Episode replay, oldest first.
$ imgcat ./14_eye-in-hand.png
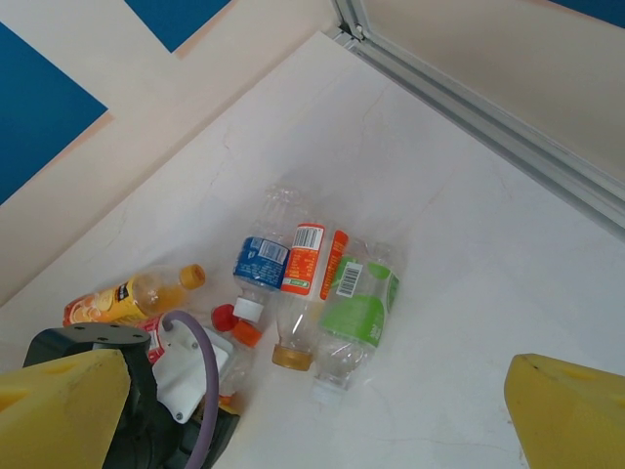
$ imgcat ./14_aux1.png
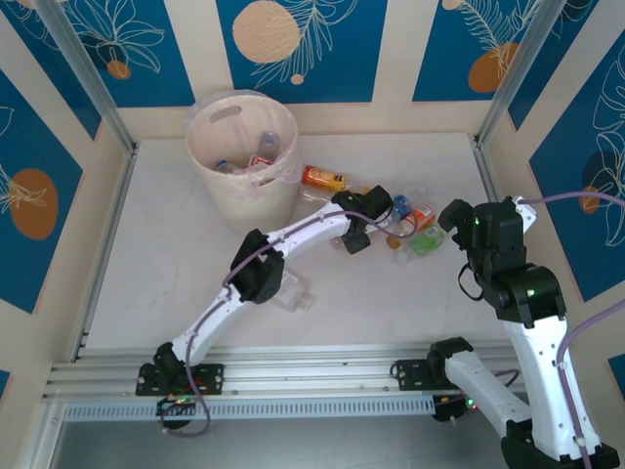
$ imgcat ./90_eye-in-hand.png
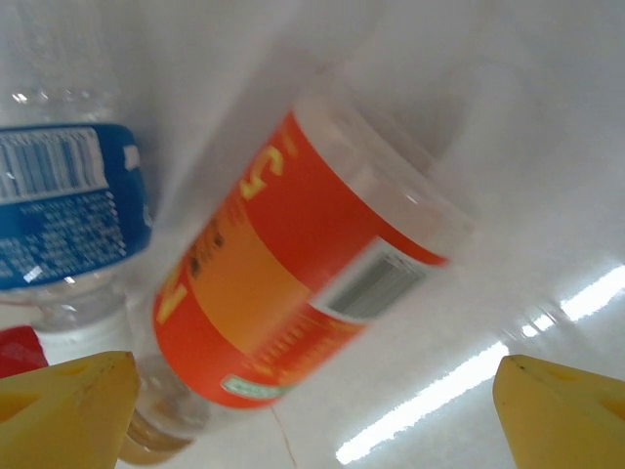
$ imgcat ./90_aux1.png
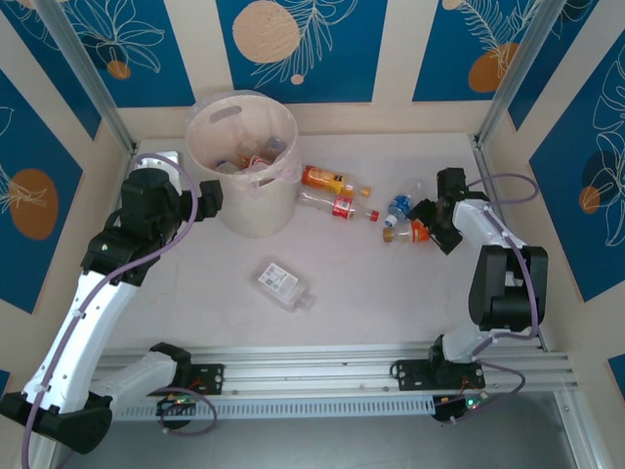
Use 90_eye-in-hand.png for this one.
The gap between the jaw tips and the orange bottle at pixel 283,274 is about 27 mm.
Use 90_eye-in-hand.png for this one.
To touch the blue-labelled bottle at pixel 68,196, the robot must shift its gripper 72 mm left, 32 mm up and 35 mm forward.
